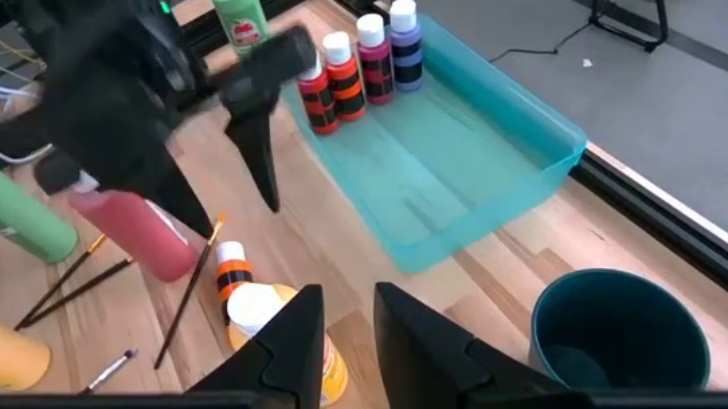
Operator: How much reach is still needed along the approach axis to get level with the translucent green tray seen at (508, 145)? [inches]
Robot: Close to 13.4 inches.
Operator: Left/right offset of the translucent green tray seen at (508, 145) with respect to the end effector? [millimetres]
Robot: Best guess: 183 millimetres to the right.
